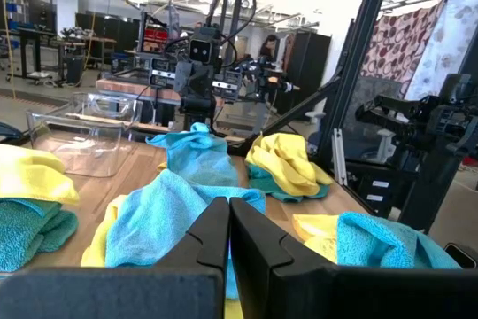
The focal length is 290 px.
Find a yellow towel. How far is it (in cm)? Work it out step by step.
Position in the image: (278, 151)
Edges: (259, 137), (317, 182)
Size in pixels = sqrt((317 - 259)**2 + (182 - 137)**2) = 73 px
Real size ~ 15.2 cm
Depth = focal length * real size / size in pixels = 290 * 15.2 / 73 = 60.4 cm
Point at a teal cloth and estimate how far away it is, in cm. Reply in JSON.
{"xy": [17, 229], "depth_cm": 29.4}
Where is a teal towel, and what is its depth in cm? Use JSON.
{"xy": [378, 243], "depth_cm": 30.3}
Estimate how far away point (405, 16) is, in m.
2.468
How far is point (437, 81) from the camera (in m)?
2.136
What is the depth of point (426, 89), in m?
2.201
